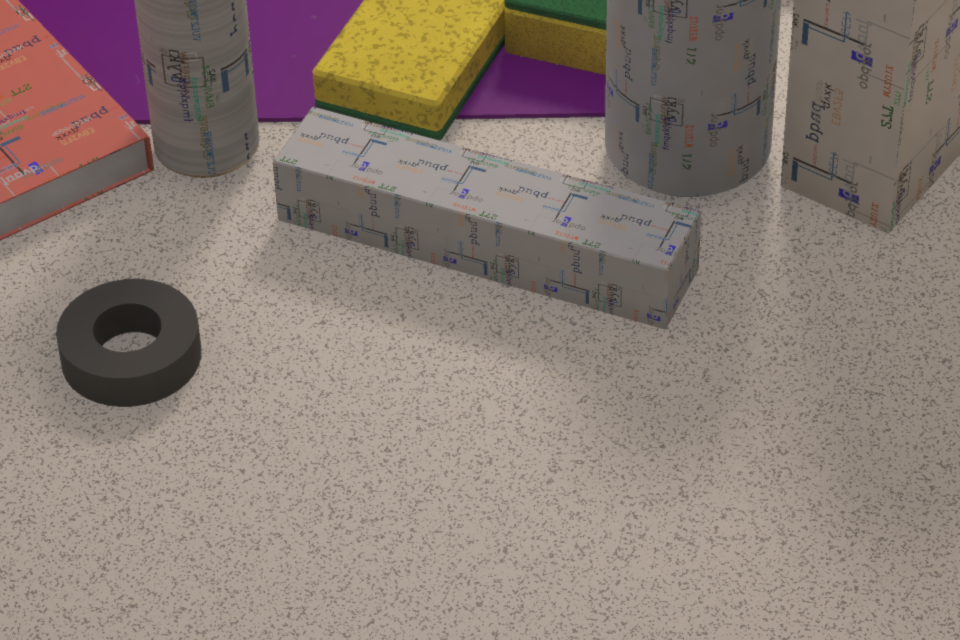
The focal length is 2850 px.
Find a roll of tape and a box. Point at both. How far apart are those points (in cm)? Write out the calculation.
Roll of tape: at (136, 367), depth ~ 130.3 cm
Box: at (489, 216), depth ~ 134.1 cm
Offset across the image ~ 17.6 cm
Depth offset = 134.1 - 130.3 = 3.8 cm
Total distance = sqrt(offset across the image**2 + depth offset**2) = sqrt(17.6**2 + 3.8**2) = 18.0 cm
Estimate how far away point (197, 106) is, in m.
1.382
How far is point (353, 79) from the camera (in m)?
1.431
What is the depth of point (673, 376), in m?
1.319
